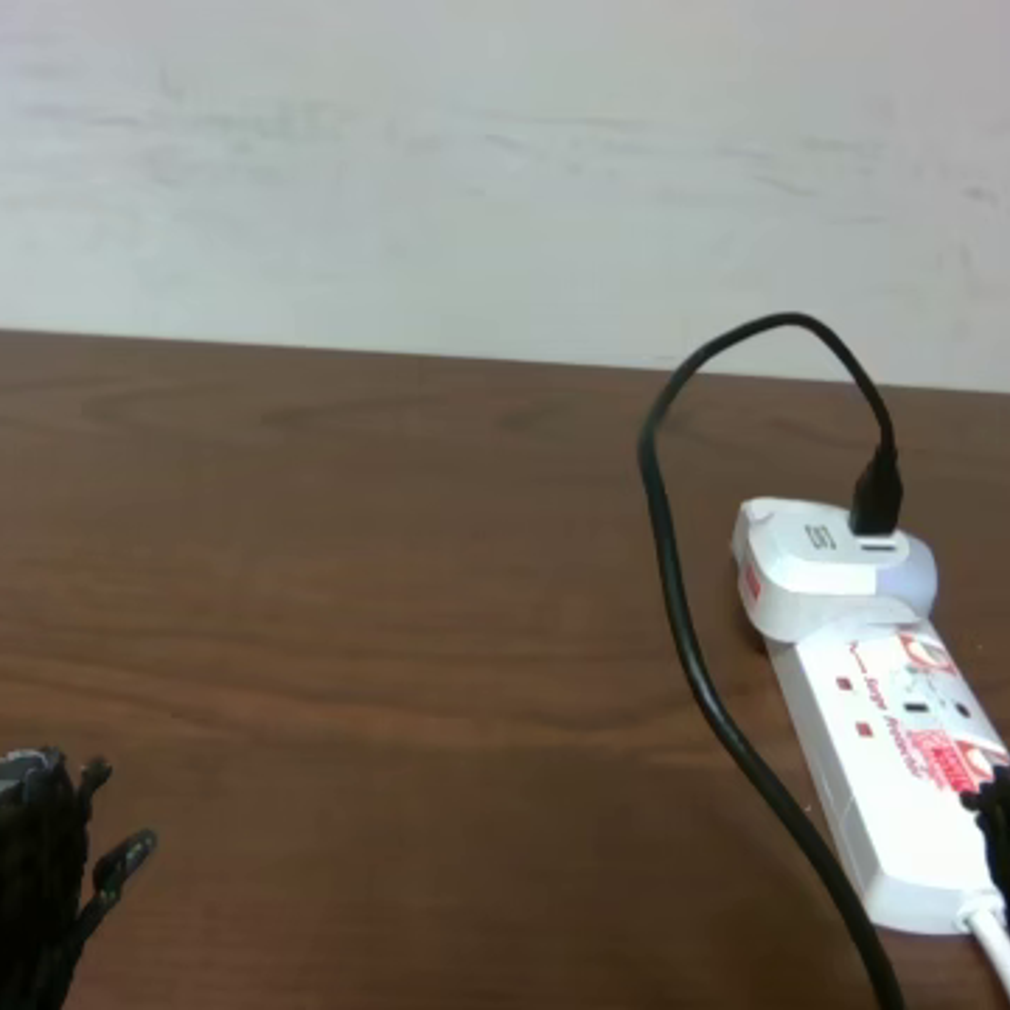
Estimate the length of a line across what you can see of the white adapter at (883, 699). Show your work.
True size: about 16.0 cm
Endpoints: (809, 503), (971, 931)
Size in the image = sqrt((971 - 809)^2 + (931 - 503)^2) = 458 px
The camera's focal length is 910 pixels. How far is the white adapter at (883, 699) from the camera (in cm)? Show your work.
Distance = focal length * true size / size in the image = 910 * 16.0 / 458 = 31.8 cm
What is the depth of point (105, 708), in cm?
33.0
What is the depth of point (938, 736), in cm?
31.2
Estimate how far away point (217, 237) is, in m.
0.580
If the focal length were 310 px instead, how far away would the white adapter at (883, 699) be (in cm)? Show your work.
Distance = focal length * true size / size in the image = 310 * 16.0 / 458 = 10.8 cm
